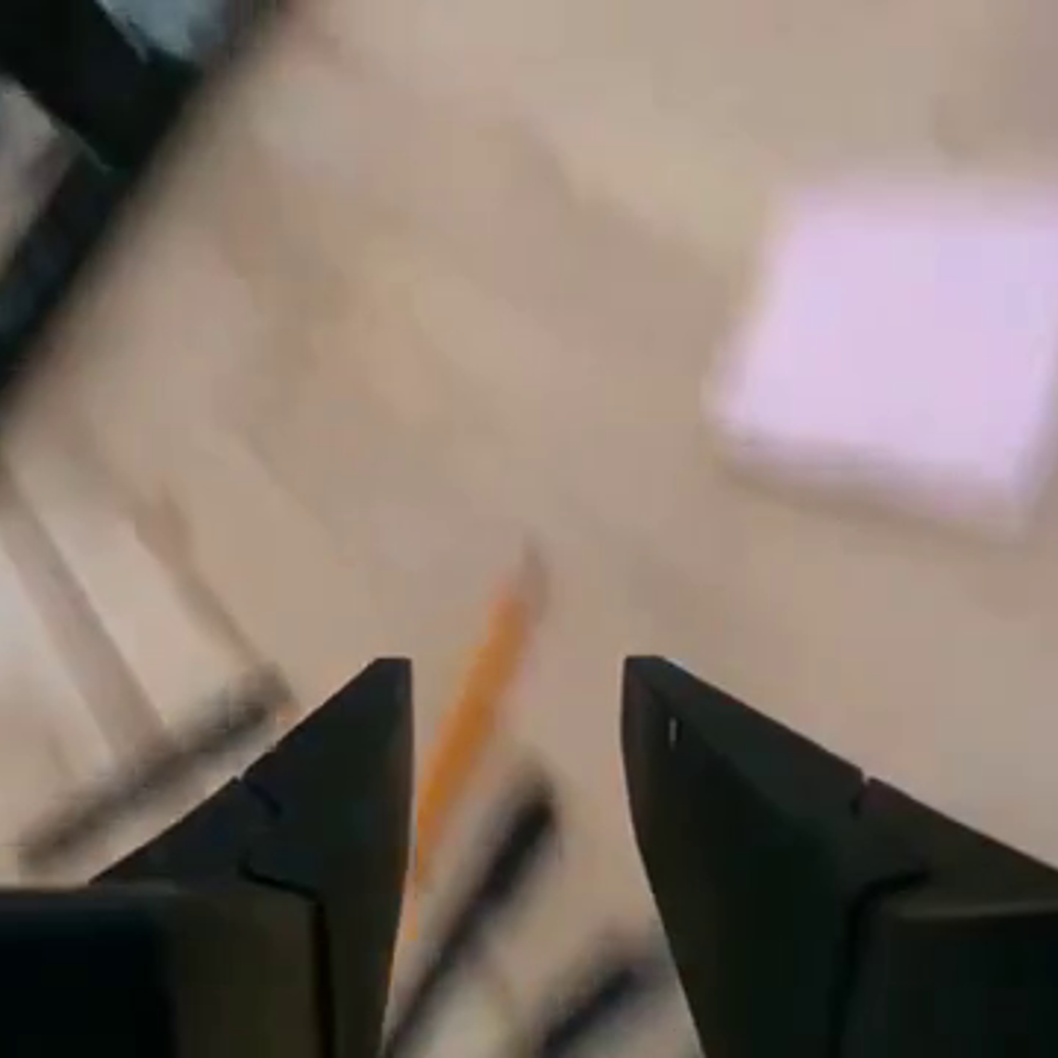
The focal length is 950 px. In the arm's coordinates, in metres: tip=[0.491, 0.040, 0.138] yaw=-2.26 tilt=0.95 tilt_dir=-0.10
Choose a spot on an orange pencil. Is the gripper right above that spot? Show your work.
Orange pencil: pixel (471, 706)
Spot straight below the gripper: (840, 797)
Gap right in the image ≈ -0.092 m
Gap up in the image ≈ 0.030 m
Image right, in the arm's axes = (cos(yaw), sin(yaw)) = (cos(-2.26), sin(-2.26)) = (-0.636, -0.772)
Image up, in the arm's axes = (-sin(yaw), cos(yaw)) = (0.772, -0.636)
Move = gap right × image right + gap up × image up = -0.092 × (-0.636, -0.772) + 0.030 × (0.772, -0.636) = (0.082, 0.052) m
New position = tip + move = (0.491, 0.040) + (0.082, 0.052) = (0.573, 0.092) m
Length of the move = √(0.082² + 0.052²) = 0.097 m
Lined up (within 0.02 m)? 0.097 ≥ 0.02, so no
